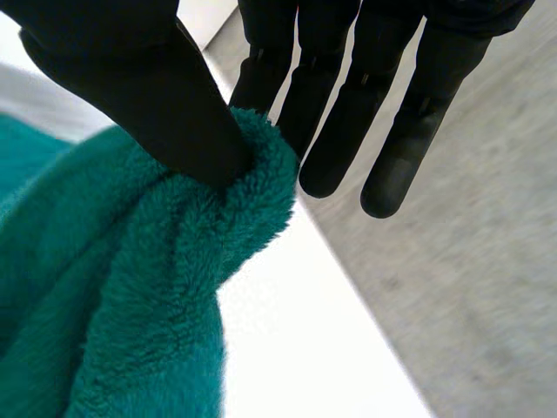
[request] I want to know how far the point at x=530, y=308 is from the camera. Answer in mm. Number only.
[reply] 548
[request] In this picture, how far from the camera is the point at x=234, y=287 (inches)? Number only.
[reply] 17.2
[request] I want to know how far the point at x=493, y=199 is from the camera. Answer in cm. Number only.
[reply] 58.0
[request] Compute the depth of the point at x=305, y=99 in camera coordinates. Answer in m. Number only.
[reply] 0.132
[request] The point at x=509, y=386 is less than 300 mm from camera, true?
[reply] No
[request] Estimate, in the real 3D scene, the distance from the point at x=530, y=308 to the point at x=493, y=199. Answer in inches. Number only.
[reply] 7.2
